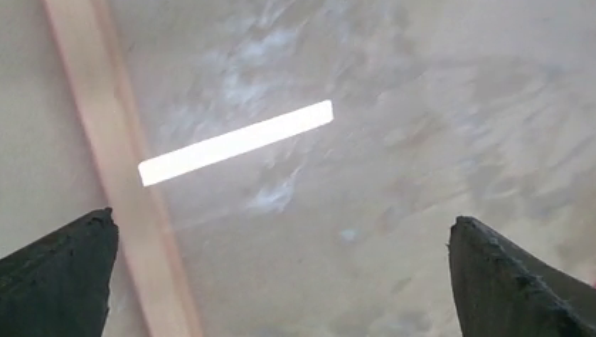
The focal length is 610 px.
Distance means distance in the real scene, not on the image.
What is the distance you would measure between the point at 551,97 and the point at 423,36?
0.321ft

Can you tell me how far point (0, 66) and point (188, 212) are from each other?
0.092m

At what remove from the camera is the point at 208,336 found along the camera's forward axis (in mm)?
283

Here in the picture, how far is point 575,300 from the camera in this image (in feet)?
0.304

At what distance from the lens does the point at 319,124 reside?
27.4 cm

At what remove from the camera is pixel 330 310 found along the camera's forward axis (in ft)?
1.016

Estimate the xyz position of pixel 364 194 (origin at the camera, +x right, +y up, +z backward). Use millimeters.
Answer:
(33, -12, -296)

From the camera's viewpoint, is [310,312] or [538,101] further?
[538,101]

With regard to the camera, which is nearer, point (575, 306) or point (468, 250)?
point (575, 306)

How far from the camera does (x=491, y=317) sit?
0.380 feet

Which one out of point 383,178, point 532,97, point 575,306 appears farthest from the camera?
point 532,97

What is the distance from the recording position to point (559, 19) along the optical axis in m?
0.318

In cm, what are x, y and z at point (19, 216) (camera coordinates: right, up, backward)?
(-10.3, -1.8, -23.0)

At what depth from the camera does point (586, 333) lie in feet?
0.262

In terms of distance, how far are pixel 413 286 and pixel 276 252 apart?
0.088 meters

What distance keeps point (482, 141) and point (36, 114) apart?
0.709 ft

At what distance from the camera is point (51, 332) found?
11.3 cm

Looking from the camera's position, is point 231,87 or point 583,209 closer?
point 231,87

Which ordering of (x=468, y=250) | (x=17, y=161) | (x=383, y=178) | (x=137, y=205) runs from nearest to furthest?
(x=468, y=250)
(x=17, y=161)
(x=137, y=205)
(x=383, y=178)

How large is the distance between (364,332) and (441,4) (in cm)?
17.1

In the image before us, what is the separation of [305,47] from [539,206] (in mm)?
185

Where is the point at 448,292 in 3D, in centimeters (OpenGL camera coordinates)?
(8.5, -6.9, -34.4)

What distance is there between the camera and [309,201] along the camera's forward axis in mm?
284
